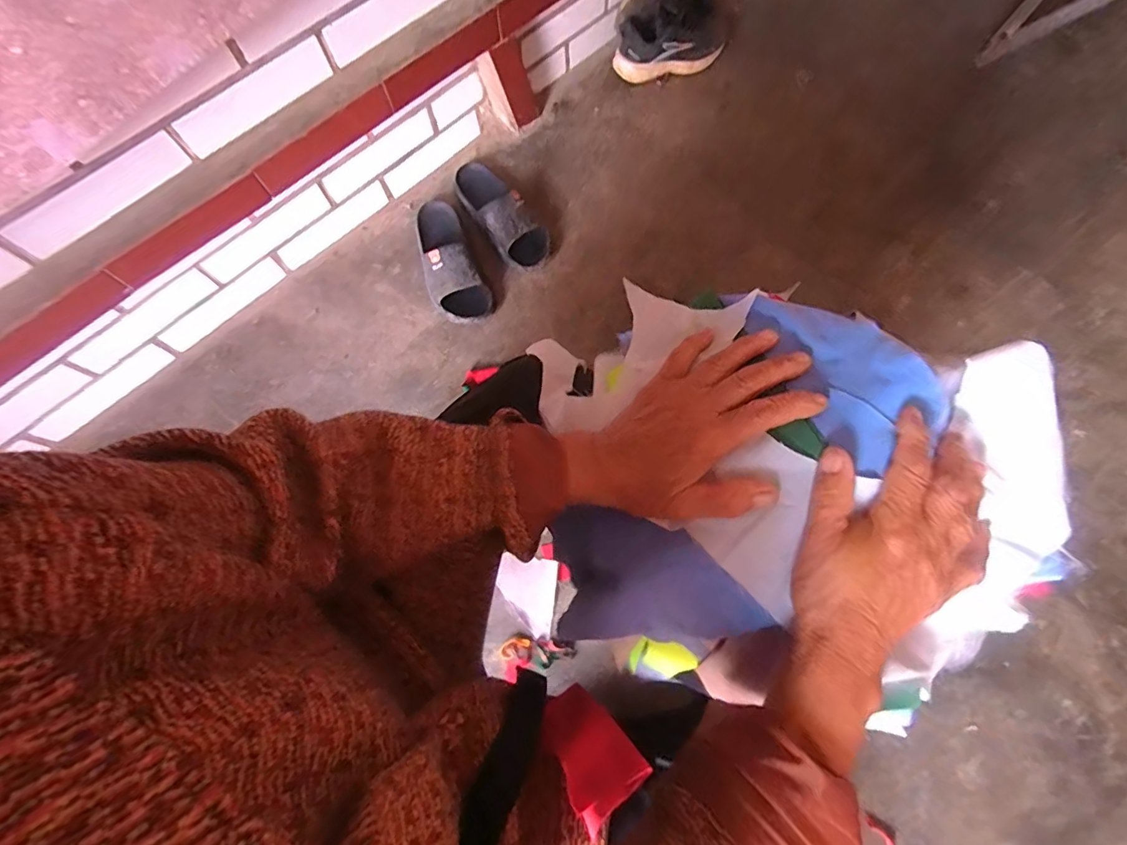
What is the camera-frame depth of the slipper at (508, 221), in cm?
97.3
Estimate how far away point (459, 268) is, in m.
0.917
